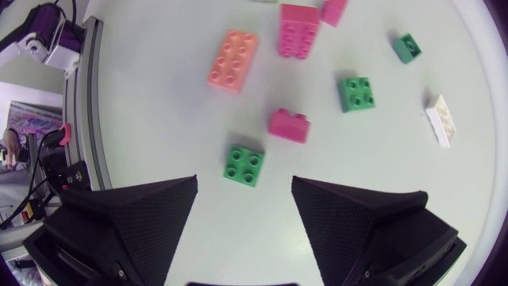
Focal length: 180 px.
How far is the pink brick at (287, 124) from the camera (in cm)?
14.3
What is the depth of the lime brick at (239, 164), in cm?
15.9
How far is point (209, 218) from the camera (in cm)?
18.1
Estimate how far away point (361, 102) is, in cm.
14.2
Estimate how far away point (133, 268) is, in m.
0.04
